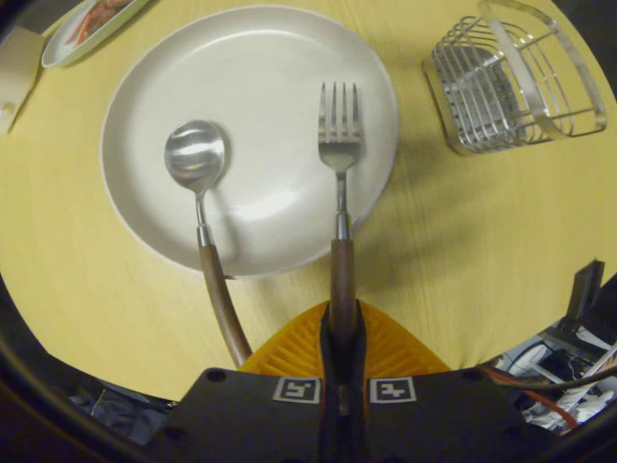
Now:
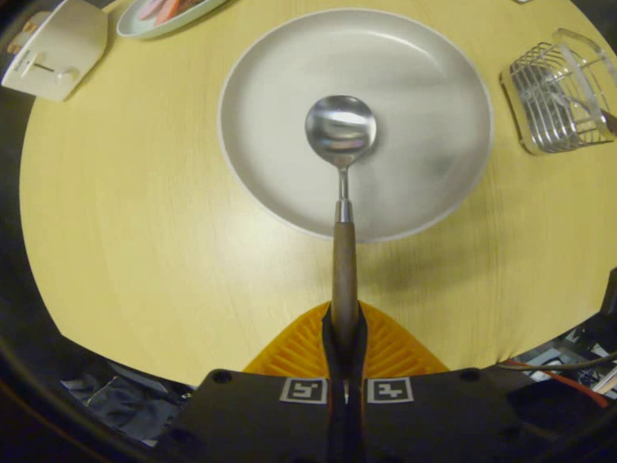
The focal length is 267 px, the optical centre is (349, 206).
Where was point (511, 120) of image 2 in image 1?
[435, 116]
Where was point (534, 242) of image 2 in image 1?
[465, 253]
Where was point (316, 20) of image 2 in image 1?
[207, 26]
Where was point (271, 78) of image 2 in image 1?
[162, 96]
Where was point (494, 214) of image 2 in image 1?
[410, 226]
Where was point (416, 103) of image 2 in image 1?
[311, 106]
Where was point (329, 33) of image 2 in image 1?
[222, 37]
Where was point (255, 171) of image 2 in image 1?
[146, 198]
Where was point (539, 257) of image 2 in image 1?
[473, 269]
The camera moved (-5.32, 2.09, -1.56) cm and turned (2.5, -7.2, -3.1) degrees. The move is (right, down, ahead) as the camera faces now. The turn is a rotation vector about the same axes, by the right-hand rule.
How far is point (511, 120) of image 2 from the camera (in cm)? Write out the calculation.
In image 1: (435, 116)
Lens distortion: too large to triangulate
Estimated depth ~ 20.5 cm
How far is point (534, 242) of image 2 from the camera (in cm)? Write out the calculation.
In image 1: (465, 253)
Lens distortion: too large to triangulate
Estimated depth ~ 20.2 cm
